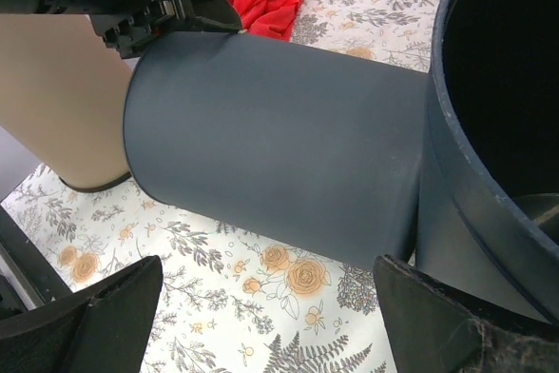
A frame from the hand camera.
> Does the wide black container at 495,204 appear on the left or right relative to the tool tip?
right
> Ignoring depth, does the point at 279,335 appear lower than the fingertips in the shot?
yes
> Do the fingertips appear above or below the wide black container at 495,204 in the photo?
below
